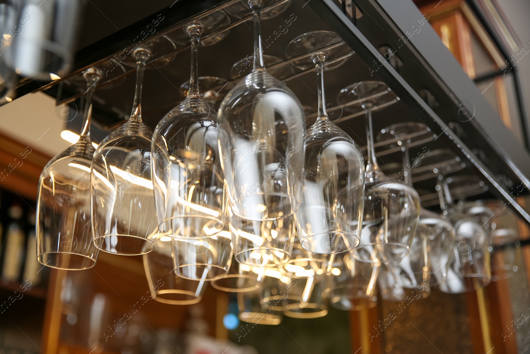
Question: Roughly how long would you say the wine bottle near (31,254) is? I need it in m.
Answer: 0.24

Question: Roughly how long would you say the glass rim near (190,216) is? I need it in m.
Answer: 0.07

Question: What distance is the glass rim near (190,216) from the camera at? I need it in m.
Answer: 0.90

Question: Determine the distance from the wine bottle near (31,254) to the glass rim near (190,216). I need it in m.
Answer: 1.99

